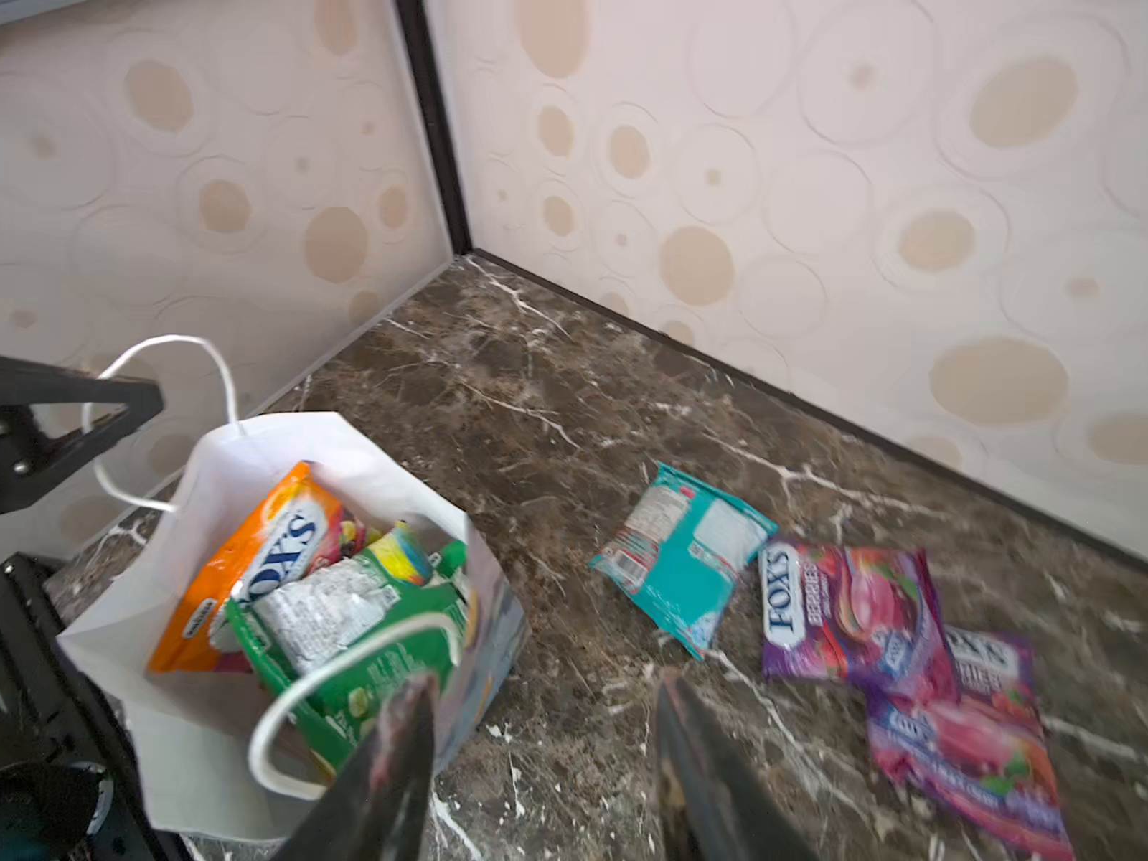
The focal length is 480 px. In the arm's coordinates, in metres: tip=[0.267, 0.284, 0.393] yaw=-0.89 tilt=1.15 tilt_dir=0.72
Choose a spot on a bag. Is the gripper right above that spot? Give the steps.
Bag: pixel (174, 596)
Where the gripper would land: (578, 810)
Offset right in the picture: about -0.235 m
Offset up in the picture: about 0.089 m
Picture right, in the arm's axes = (cos(yaw), sin(yaw)) = (cos(-0.89), sin(-0.89)) = (0.629, -0.777)
Picture up, in the arm's axes = (-sin(yaw), cos(yaw)) = (0.777, 0.629)
Move = offset right * picture right + offset up * picture up = -0.235 * (0.629, -0.777) + 0.089 * (0.777, 0.629) = (-0.079, 0.239) m
Goal = tip + move = (0.267, 0.284) + (-0.079, 0.239) = (0.188, 0.523) m
Distance to move = sqrt((-0.079)^2 + 0.239^2) = 0.252 m
Lined up (within 0.02 m)? 0.252 >= 0.02, so no
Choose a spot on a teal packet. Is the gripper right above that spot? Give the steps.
Teal packet: pixel (681, 554)
Where the gripper would land: (578, 810)
Offset right in the picture: about 0.112 m
Offset up in the picture: about 0.186 m
Picture right, in the arm's axes = (cos(yaw), sin(yaw)) = (cos(-0.89), sin(-0.89)) = (0.629, -0.777)
Picture up, in the arm's axes = (-sin(yaw), cos(yaw)) = (0.777, 0.629)
Move = offset right * picture right + offset up * picture up = 0.112 * (0.629, -0.777) + 0.186 * (0.777, 0.629) = (0.215, 0.030) m
Goal = tip + move = (0.267, 0.284) + (0.215, 0.030) = (0.482, 0.314) m
Distance to move = sqrt(0.215^2 + 0.030^2) = 0.217 m
Lined up (within 0.02 m)? 0.217 >= 0.02, so no
